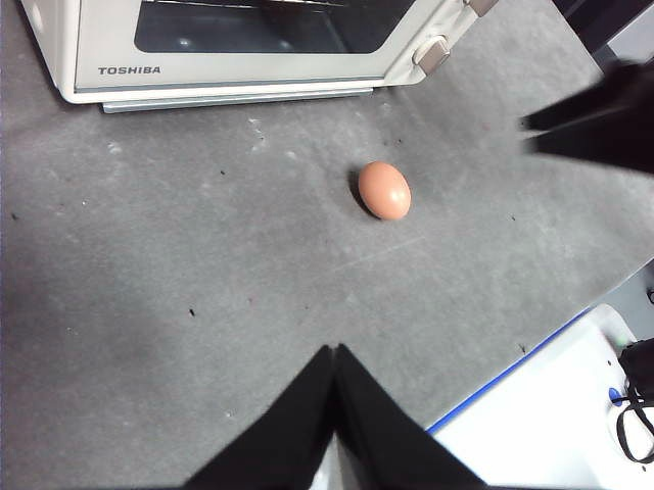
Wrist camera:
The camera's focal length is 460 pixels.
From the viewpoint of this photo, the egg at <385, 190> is 0.426 m away.
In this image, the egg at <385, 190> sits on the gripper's right.
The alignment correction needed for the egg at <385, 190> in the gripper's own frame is 0.046 m to the right and 0.030 m down.
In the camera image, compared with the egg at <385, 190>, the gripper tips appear lower.
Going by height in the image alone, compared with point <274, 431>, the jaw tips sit higher.
